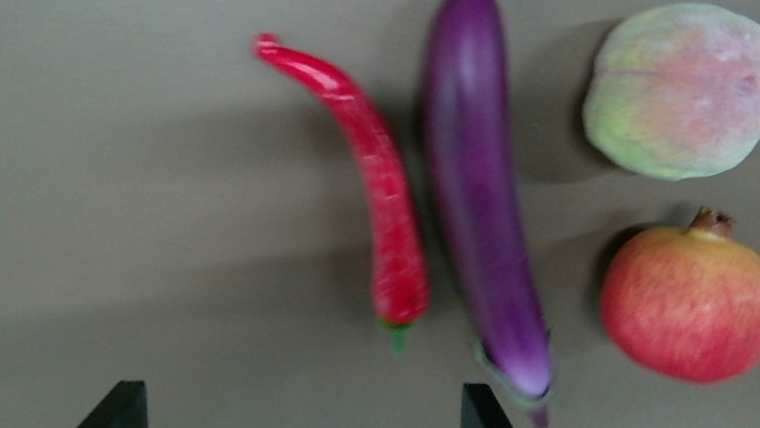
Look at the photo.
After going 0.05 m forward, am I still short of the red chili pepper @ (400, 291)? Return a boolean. true
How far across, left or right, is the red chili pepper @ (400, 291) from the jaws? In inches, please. right by 1.6 in
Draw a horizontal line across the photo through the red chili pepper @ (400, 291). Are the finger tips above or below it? below
